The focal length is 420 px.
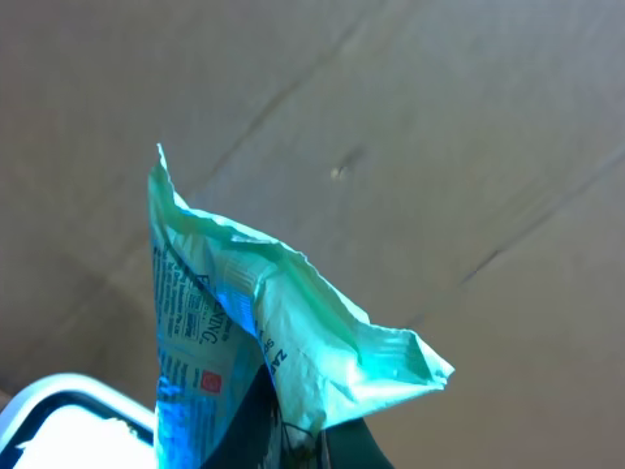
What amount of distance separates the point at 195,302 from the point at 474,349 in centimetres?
20.5

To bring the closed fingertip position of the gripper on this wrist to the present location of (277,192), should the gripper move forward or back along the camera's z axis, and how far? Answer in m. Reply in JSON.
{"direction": "forward", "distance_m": 0.117}

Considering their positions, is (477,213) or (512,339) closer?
(477,213)

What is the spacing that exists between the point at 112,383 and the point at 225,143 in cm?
15.7

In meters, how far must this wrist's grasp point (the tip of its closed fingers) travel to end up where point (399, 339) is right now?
0.026

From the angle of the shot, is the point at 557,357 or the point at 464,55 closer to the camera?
the point at 464,55

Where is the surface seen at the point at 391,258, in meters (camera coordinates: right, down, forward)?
(0.042, 0.013, 0.228)

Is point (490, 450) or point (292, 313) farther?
point (490, 450)

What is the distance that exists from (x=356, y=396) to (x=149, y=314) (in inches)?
7.30

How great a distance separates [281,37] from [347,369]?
15.6cm

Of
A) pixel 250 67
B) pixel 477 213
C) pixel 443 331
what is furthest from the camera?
pixel 443 331

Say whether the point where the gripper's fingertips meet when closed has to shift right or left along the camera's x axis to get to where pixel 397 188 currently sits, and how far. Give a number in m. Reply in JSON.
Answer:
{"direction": "right", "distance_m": 0.045}

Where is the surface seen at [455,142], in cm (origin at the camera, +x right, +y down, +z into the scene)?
(7.0, -4.5, 20.8)

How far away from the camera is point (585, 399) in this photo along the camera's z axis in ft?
0.903

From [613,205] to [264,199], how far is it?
18.6cm

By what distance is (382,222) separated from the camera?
0.722 feet

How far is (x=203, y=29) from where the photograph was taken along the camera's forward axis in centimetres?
18.3

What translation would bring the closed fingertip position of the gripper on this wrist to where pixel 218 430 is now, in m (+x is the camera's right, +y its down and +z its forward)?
(-0.021, 0.012, 0.005)

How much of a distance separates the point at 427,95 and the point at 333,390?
0.162 metres

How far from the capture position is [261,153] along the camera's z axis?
20.4cm

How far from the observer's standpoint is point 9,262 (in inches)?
8.49

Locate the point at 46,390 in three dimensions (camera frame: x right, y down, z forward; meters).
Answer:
(-0.098, 0.058, 0.154)

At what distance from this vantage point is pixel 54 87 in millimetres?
188

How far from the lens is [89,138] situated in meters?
0.197

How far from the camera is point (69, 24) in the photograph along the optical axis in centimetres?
17.9

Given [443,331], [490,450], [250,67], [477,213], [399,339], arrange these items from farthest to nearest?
[490,450] > [443,331] > [477,213] > [250,67] > [399,339]

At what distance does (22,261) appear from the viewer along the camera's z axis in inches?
8.50
